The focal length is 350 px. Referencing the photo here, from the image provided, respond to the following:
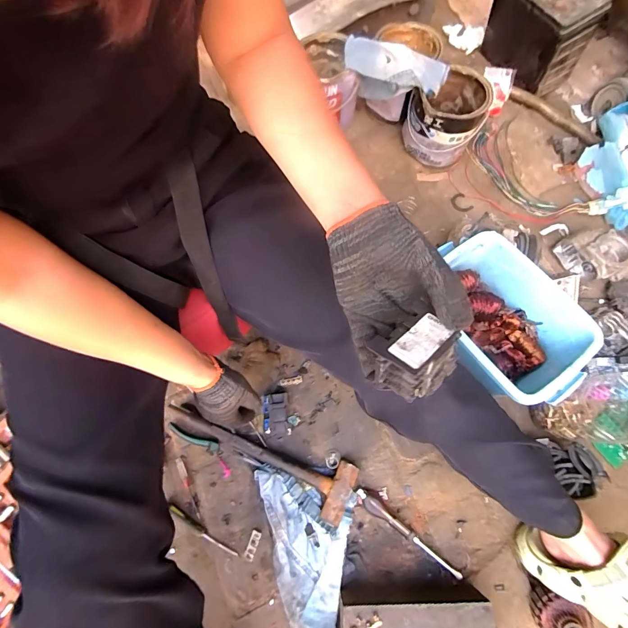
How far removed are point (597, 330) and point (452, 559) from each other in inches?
17.35

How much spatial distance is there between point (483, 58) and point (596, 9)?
291 millimetres

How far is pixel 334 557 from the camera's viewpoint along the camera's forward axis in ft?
1.900

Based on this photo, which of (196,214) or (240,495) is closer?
(196,214)

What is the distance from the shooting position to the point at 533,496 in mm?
480

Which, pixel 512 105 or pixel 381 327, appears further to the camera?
pixel 512 105

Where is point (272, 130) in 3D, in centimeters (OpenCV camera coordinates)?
(-3.8, -17.0, 32.5)

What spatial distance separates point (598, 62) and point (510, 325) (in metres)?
0.967

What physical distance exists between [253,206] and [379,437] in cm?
46.8

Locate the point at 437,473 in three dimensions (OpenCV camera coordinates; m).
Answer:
(0.222, 0.287, 0.632)

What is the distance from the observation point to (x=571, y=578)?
19.30 inches

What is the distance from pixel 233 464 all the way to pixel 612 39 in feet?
5.139

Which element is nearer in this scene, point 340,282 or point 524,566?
point 340,282

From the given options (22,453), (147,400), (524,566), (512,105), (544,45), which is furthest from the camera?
(512,105)

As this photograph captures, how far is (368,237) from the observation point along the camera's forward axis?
0.288m

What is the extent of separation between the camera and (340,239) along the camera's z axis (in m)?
0.298

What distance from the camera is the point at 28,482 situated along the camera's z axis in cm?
33.0

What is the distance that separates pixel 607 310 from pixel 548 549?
47.9cm

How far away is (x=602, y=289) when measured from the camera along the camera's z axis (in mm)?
751

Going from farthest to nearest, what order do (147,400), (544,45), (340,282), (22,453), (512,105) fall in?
(512,105), (544,45), (147,400), (22,453), (340,282)

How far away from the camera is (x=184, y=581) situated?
1.429ft

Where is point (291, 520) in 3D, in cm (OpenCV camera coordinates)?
(-3.8, 34.9, 59.3)

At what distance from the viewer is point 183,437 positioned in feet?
2.085
